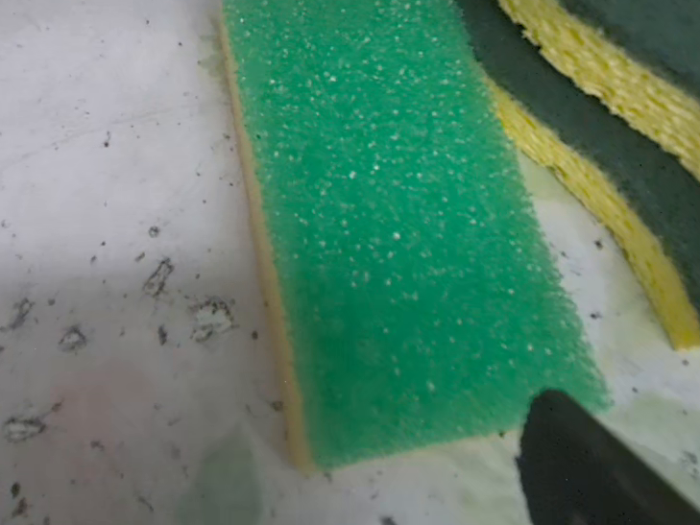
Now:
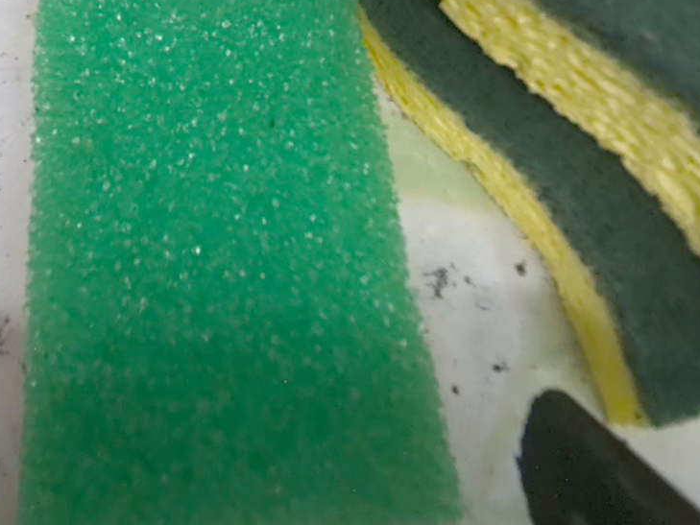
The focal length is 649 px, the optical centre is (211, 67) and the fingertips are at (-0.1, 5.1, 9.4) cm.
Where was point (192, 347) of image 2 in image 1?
[408, 304]
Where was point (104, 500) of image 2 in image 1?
[370, 414]
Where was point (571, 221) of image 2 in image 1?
[646, 204]
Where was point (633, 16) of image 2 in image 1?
[698, 61]
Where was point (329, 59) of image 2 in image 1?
[462, 93]
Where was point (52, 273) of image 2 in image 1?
[298, 257]
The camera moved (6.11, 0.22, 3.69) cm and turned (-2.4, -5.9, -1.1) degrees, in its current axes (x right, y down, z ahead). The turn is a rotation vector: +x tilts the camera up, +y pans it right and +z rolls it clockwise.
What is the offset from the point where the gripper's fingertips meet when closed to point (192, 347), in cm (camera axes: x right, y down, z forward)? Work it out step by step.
Same point in image 1: (408, 304)
Lens distortion: small
Without the rotation = (408, 304) rotated by (2.4, 5.9, 1.1) degrees = (476, 286)
Shift in x = 476 - 192 = 284 px
Pixels from centre = 476 - 211 = 265 px
Depth = (focal length * move right - pixels from centre * move ahead) / shift = (649 * 6.11 - 265 * 3.69) / 284 = (3965.39 - 977.85) / 284 = 2987.54 / 284 = 10.5 cm
Right of the camera ≈ -0.3 cm
Down from the camera ≈ 4.3 cm
From the fingertips = (right, down, depth) - fingertips = (-0.3, 4.3, 10.5) - (-0.1, 5.1, 9.4) = (-0.2, -0.8, 1.1) cm
Between the fingers? maybe
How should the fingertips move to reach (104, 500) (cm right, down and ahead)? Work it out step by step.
Same point in image 1: (370, 414)
Lens distortion: small
Without the rotation = (370, 414) rotated by (2.4, 5.9, 1.1) degrees = (432, 393)
Shift in x = 432 - 104 = 328 px
Pixels from centre = 432 - 211 = 221 px
Depth = (focal length * move right - pixels from centre * move ahead) / shift = (649 * 6.11 - 221 * 3.69) / 328 = (3965.39 - 815.49) / 328 = 3149.9 / 328 = 9.6 cm
Right of the camera ≈ -1.6 cm
Down from the camera ≈ 6.0 cm
From the fingertips = (right, down, depth) - fingertips = (-1.6, 6.0, 9.6) - (-0.1, 5.1, 9.4) = (-1.5, 0.9, 0.2) cm
Between the fingers? yes
